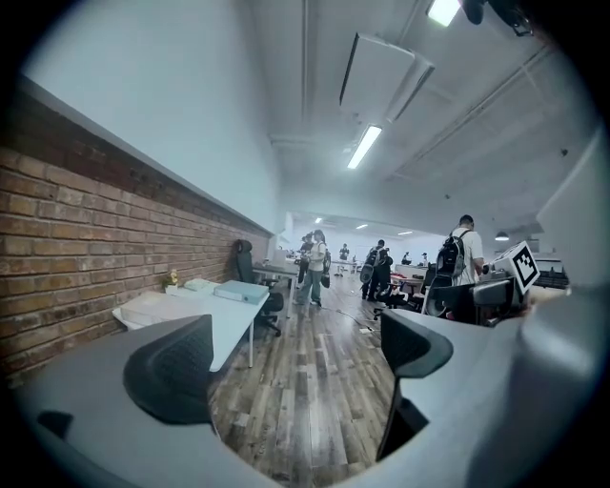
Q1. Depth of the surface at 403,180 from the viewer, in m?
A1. 3.251

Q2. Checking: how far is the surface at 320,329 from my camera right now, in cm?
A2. 188.2

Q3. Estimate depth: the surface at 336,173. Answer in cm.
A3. 340.2

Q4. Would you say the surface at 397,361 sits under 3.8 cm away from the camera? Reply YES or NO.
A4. NO.

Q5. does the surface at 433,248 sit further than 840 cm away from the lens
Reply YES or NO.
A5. NO.

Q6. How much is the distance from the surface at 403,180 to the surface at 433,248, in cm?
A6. 255.8

